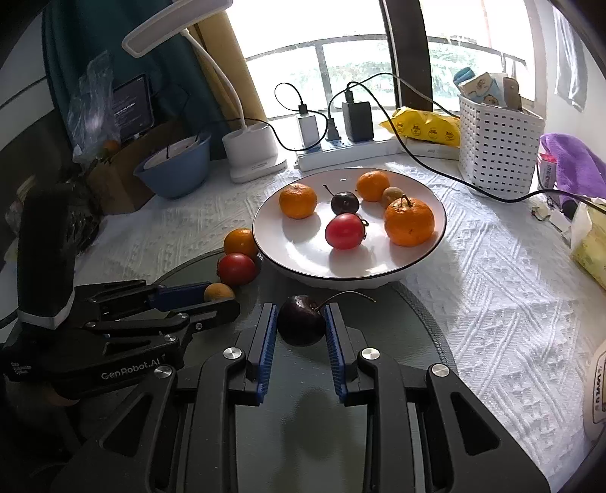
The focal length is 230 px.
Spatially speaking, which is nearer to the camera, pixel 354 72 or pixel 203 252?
pixel 203 252

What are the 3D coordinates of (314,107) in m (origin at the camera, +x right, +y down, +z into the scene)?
(0.118, -1.138, 1.644)

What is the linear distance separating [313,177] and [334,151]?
0.325 feet

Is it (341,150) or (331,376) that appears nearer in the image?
(331,376)

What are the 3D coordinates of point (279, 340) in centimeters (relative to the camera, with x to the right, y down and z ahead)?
(-1.4, 6.4, 15.4)

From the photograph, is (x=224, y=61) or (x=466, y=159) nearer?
(x=466, y=159)

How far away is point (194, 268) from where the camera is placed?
232mm

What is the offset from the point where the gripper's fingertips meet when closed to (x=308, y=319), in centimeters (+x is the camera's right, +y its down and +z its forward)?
(0.3, -0.2, -2.0)

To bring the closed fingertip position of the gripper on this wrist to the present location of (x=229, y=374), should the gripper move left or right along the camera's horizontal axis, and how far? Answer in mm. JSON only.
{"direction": "left", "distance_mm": 25}

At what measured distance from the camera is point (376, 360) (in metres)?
0.07

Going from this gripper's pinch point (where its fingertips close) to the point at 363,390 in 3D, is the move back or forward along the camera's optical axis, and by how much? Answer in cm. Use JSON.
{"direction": "back", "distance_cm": 6.5}

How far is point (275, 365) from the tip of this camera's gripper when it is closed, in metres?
0.05

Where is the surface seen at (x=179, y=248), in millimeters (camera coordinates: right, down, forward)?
(-154, 0, 271)

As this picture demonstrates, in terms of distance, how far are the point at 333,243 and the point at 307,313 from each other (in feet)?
0.29

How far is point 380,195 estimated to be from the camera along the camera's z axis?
23.2 cm

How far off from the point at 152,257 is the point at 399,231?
0.960 feet

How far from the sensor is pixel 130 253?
289 mm

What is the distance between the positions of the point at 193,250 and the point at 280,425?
216 millimetres

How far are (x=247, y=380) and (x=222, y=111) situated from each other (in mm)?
480

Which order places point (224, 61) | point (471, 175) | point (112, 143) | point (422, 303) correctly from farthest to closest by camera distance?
point (112, 143)
point (224, 61)
point (471, 175)
point (422, 303)

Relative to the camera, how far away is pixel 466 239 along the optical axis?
179mm

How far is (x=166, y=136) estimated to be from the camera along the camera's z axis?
0.43m

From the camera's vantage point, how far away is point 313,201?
0.23 meters

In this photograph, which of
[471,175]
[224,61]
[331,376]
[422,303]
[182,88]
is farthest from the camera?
[182,88]

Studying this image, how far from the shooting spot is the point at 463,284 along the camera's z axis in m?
0.15

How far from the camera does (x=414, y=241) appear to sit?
16.6cm

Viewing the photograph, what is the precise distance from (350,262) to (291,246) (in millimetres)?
58
